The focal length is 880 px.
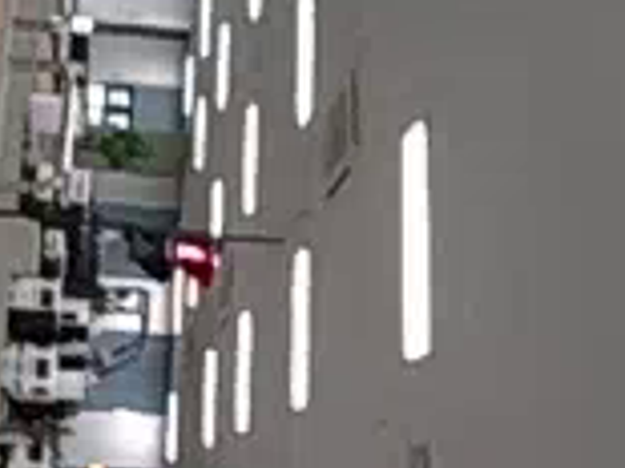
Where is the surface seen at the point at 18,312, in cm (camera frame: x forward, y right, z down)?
(859.0, -302.0, 79.7)

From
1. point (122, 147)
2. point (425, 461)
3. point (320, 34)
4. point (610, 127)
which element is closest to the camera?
point (610, 127)

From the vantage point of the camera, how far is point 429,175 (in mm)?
4690

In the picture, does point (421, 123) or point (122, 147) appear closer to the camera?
point (421, 123)

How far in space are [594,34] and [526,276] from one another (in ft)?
3.025

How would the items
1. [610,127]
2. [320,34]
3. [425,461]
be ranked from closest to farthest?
[610,127] → [425,461] → [320,34]

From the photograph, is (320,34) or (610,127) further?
(320,34)

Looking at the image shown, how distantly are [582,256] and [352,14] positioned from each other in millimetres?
3507

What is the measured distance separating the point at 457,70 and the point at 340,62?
6.751ft

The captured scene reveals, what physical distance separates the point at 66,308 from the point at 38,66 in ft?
10.570

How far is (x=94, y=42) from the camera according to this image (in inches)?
477.65

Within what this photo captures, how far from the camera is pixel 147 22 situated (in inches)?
466.16

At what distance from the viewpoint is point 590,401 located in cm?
308.3

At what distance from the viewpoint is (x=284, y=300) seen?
7.368m

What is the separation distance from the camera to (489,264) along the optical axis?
3.950m

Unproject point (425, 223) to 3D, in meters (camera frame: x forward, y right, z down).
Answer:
(4.693, 0.555, -0.042)

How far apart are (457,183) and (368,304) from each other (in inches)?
49.97

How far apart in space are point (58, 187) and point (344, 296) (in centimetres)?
386.8

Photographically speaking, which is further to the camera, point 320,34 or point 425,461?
point 320,34

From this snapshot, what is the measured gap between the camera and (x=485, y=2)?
4.283 meters

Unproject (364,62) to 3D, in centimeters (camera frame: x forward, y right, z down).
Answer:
(592.6, 30.4, -109.9)

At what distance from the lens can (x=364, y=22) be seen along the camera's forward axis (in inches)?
236.68

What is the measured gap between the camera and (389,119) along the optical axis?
536.2 cm
